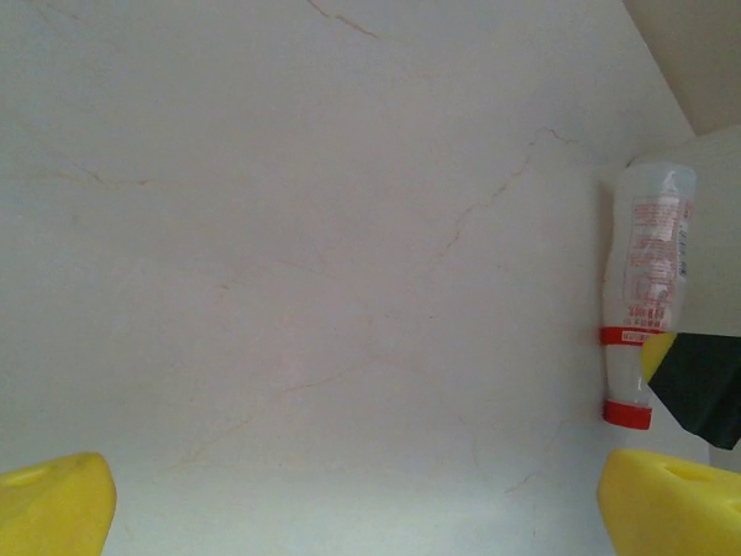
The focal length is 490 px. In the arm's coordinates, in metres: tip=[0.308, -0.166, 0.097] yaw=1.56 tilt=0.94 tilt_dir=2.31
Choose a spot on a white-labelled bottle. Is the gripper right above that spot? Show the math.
White-labelled bottle: pixel (655, 194)
Where the gripper would land: (173, 435)
Offset right in the picture ~ 0.343 m
Offset up in the picture ~ 0.144 m
Picture right, in the arm's axes = (cos(yaw), sin(yaw)) = (cos(1.56), sin(1.56)) = (0.011, 1.000)
Picture up, in the arm's axes = (-sin(yaw), cos(yaw)) = (-1.000, 0.011)
Move = offset right * picture right + offset up * picture up = 0.343 * (0.011, 1.000) + 0.144 * (-1.000, 0.011) = (-0.140, 0.345) m
Target = tip + move = (0.308, -0.166) + (-0.140, 0.345) = (0.168, 0.179) m
Length of the move = sqrt((-0.140)**2 + 0.345**2) = 0.372 m
Lined up (within 0.02 m)? 0.372 >= 0.02, so no
